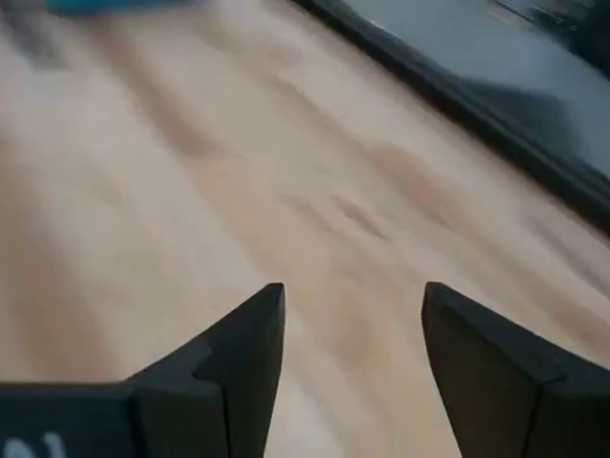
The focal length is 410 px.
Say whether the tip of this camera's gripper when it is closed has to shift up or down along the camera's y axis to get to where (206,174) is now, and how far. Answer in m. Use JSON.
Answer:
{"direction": "up", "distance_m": 0.059}

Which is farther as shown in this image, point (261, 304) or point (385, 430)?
point (385, 430)

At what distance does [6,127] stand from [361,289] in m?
0.289

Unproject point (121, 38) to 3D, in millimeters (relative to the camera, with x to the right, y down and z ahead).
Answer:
(-179, -185, 406)

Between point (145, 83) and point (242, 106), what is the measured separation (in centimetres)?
8.9

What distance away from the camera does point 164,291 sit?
9.51 inches

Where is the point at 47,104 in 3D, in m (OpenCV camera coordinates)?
(-0.206, -0.099, 0.336)

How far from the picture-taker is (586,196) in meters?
0.307

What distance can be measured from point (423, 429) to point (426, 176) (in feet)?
0.618

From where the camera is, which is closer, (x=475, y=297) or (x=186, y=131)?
(x=475, y=297)

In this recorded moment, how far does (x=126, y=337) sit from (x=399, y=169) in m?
0.225

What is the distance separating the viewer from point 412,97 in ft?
1.276

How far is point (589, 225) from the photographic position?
304 millimetres

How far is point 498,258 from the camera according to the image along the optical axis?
278 mm

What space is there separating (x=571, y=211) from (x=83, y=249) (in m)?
0.347

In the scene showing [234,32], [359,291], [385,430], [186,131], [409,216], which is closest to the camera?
[385,430]

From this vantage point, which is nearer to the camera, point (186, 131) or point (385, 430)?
point (385, 430)

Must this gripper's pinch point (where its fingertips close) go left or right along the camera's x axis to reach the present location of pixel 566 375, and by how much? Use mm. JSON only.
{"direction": "right", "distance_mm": 25}

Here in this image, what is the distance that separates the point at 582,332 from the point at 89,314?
0.291 meters

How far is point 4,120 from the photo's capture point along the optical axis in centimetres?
32.0

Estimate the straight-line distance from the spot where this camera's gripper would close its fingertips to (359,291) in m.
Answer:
0.146

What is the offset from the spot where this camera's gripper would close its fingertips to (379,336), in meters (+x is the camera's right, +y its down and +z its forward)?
(0.029, 0.042, 0.127)

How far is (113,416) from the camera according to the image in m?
0.036

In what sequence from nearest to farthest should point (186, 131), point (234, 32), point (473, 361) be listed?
point (473, 361) < point (186, 131) < point (234, 32)

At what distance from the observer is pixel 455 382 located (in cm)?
8.4

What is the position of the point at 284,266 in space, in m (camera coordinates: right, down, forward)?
(-0.013, 0.024, 0.259)

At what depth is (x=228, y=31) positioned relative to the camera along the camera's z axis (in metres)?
0.435
